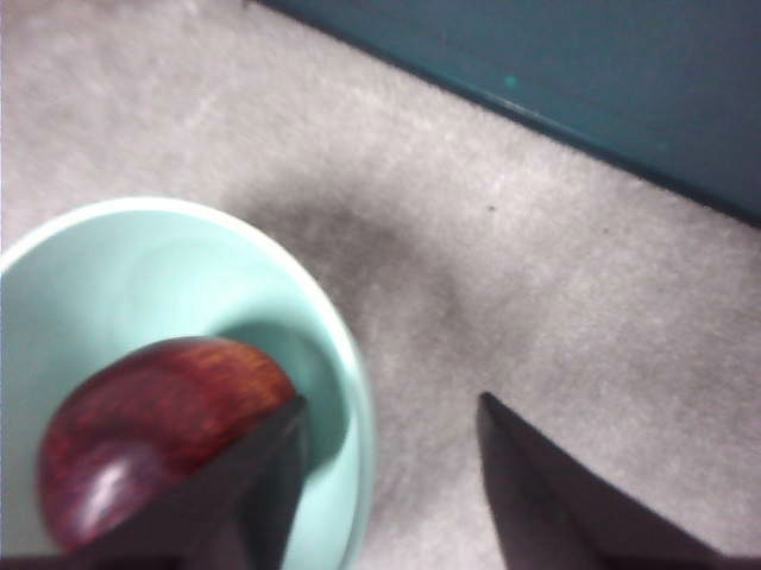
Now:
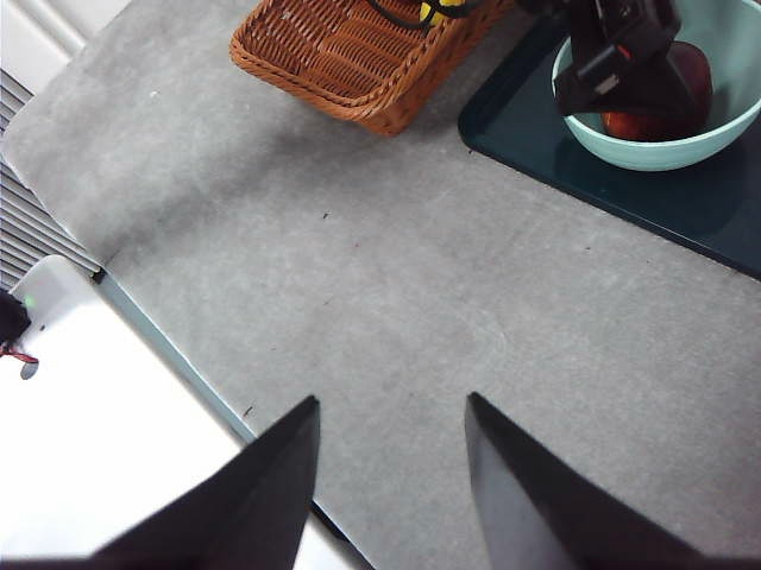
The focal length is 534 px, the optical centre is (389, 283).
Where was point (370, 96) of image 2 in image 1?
out of view
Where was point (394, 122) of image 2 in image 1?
out of view
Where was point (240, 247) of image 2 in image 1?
out of view
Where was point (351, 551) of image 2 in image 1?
out of view
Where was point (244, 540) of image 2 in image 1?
on the gripper
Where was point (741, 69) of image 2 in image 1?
out of view
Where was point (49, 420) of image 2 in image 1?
out of view
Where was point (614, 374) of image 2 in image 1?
hidden
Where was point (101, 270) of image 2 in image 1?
out of view
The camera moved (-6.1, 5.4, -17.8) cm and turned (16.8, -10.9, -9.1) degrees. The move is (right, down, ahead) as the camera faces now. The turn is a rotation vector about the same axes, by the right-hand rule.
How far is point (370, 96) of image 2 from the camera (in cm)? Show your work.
Same point in image 1: out of view, so can't triangulate
Depth by eye: about 37.5 cm
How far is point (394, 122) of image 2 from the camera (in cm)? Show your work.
Same point in image 1: out of view, so can't triangulate
Depth by eye: about 41.4 cm
